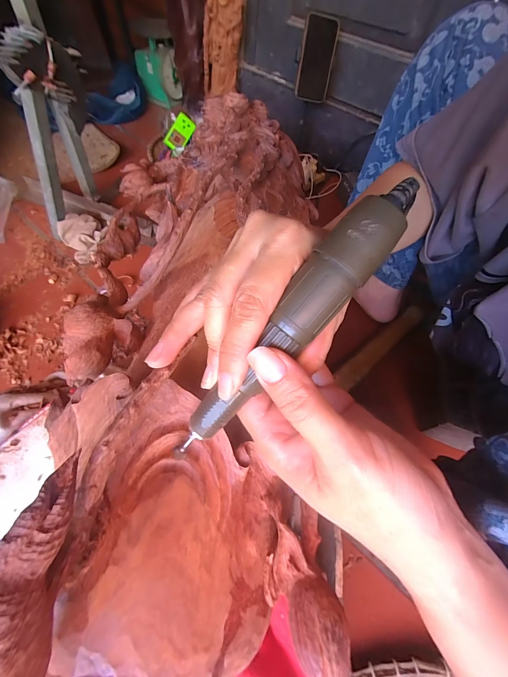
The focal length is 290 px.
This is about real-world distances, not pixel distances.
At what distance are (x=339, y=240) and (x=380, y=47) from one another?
78.4cm

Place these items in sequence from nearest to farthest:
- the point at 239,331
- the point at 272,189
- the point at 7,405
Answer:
the point at 239,331 < the point at 7,405 < the point at 272,189

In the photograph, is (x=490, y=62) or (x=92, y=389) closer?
(x=92, y=389)

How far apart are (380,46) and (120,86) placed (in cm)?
95.3

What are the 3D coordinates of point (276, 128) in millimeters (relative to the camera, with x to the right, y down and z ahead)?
(35, -331, 417)

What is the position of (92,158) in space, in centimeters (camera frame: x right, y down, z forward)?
(-43.0, -48.7, 71.3)

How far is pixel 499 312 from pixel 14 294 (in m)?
0.712

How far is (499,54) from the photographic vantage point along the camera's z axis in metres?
0.305

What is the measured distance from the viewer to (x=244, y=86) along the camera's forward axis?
2.625 ft

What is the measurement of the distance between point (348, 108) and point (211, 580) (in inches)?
36.41

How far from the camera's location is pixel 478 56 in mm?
308

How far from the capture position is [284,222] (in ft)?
0.446

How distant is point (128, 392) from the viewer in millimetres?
170

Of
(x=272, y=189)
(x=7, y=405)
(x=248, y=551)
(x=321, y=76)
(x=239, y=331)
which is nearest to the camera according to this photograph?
(x=239, y=331)

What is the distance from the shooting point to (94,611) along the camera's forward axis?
0.133 metres

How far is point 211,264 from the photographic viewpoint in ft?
0.931

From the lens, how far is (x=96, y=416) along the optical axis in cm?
17.5

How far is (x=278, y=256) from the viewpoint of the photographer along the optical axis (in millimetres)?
134

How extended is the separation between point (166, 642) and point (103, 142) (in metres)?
0.995

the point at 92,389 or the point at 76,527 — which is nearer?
the point at 76,527

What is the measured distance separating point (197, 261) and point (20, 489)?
262 millimetres

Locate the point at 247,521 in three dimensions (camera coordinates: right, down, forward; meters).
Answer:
(-0.004, 0.098, 0.173)

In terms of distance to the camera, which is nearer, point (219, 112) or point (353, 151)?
point (219, 112)
